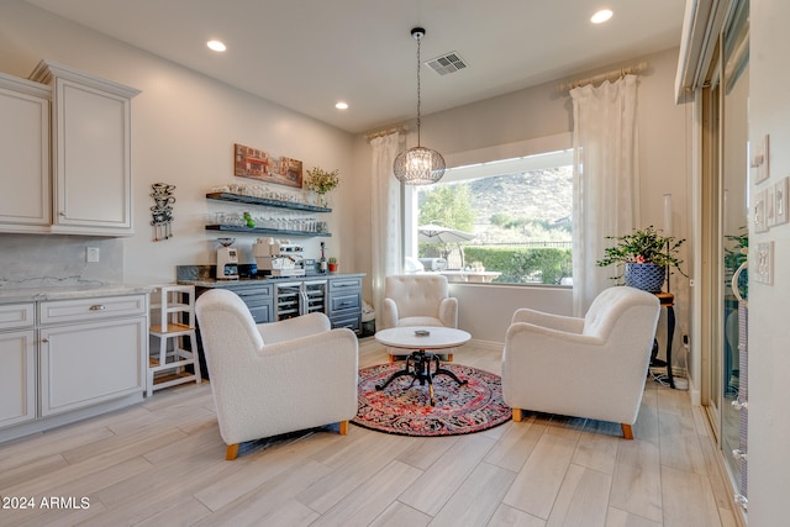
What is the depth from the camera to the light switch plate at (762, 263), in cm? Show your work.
Edges: (762, 241), (762, 284)
Real span across the view ≈ 11.6 cm
Span in pixels = 284 - 241 = 43 px
Focal length ≈ 370 px
Depth = focal length × real span / span in pixels = 370 × 11.6 / 43 = 99.8 cm
